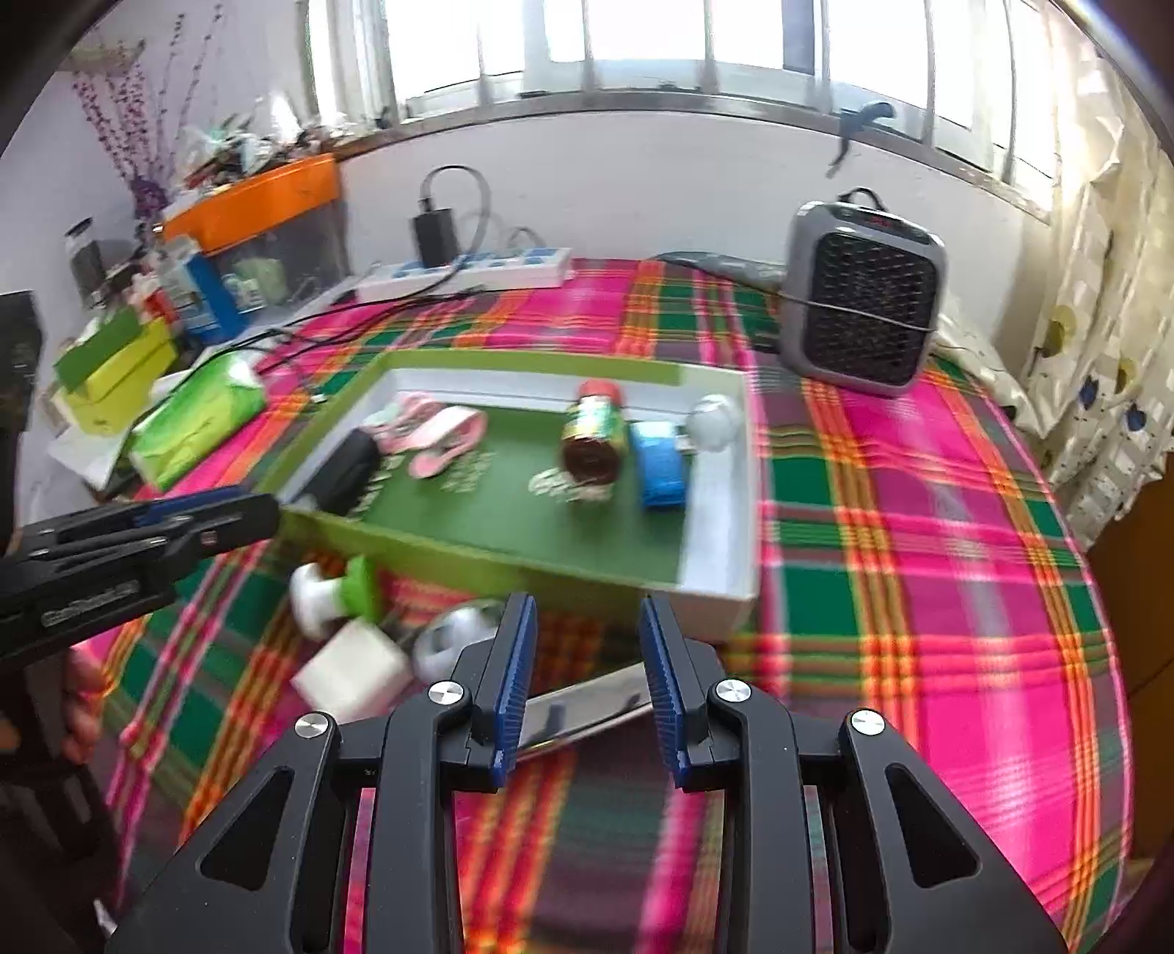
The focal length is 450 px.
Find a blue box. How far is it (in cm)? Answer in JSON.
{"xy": [659, 463], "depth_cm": 21.6}
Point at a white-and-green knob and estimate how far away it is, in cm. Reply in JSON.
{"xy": [331, 599], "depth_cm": 16.3}
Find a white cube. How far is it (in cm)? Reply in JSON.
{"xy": [353, 672], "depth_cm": 14.5}
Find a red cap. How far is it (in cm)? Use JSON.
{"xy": [601, 390], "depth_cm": 23.5}
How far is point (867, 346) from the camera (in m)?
0.25
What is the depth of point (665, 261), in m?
0.49
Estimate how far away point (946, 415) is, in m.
0.27
